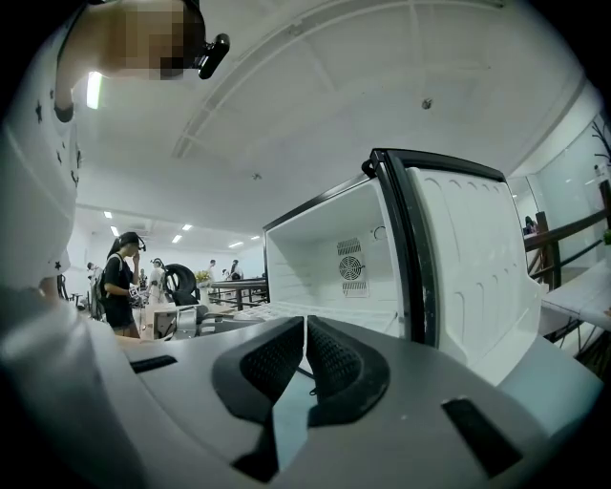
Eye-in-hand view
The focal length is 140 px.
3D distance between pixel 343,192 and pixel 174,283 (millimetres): 919
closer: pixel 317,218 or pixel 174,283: pixel 317,218
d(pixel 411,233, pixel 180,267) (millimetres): 886
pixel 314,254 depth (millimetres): 579
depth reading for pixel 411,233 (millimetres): 157
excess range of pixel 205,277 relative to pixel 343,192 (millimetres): 951
